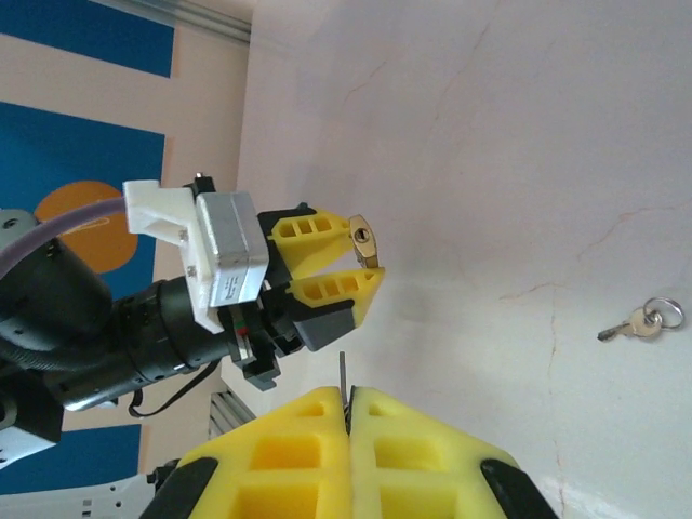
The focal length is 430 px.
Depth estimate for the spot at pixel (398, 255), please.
Looking through the camera, the spot at pixel (398, 255) is about 353mm away.
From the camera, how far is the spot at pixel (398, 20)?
The spot at pixel (398, 20) lies at roughly 381mm from the camera.
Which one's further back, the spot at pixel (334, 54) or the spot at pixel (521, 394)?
When the spot at pixel (334, 54) and the spot at pixel (521, 394) are compared by camera distance, the farther is the spot at pixel (334, 54).
